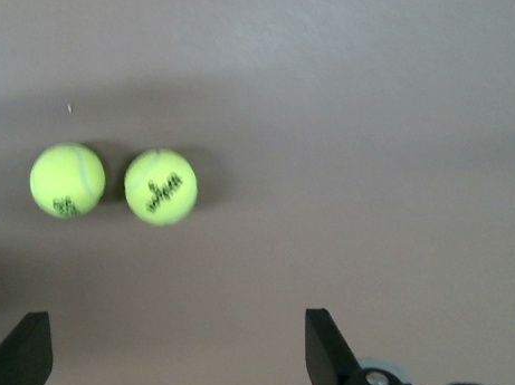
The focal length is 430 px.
Relative to the jaws, the side-to-side position of the tennis ball at pixel 161,181 is 1.1 inches left.
Along the camera's viewing axis, the tennis ball at pixel 161,181 is 14.9 inches out.
